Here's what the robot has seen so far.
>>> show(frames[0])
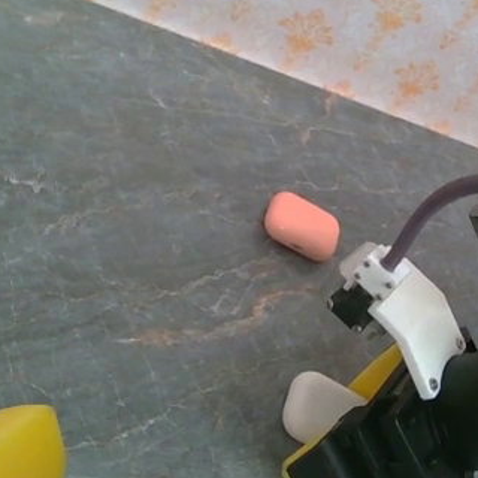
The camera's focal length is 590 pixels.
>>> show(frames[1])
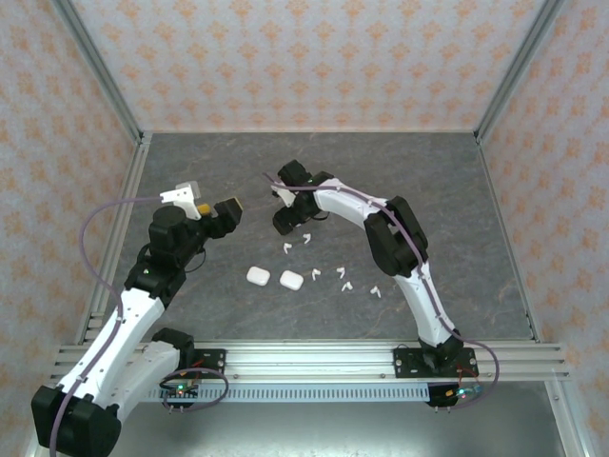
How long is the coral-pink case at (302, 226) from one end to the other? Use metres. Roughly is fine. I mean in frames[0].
0.06
